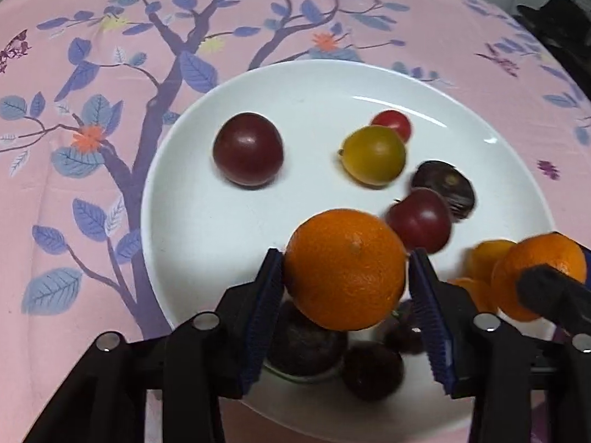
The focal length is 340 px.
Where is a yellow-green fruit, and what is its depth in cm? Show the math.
Position in the image: (374, 154)
Edges: (351, 133), (396, 179)
Apparent size = √((396 - 351)² + (179 - 133)²) = 64 px
Physical size ≈ 3.9 cm
Depth = focal length × physical size / apparent size = 340 × 3.9 / 64 = 20.7 cm
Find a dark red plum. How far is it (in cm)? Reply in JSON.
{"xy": [247, 150], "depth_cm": 17.7}
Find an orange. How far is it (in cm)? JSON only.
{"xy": [345, 270], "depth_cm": 10.5}
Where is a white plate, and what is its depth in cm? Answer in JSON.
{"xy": [296, 88], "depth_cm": 24.3}
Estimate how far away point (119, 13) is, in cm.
26.7
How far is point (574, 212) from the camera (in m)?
0.27
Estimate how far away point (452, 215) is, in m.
0.20
